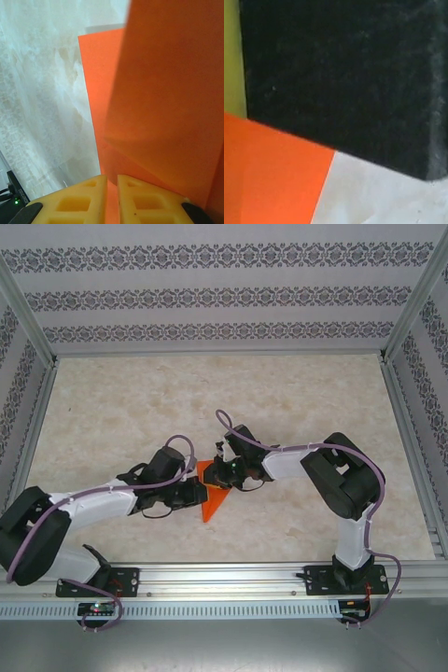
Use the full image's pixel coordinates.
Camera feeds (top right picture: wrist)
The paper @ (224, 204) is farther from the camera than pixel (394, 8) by 63 mm.
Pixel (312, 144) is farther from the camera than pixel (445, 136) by 78 mm.
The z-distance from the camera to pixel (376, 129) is 68 mm.
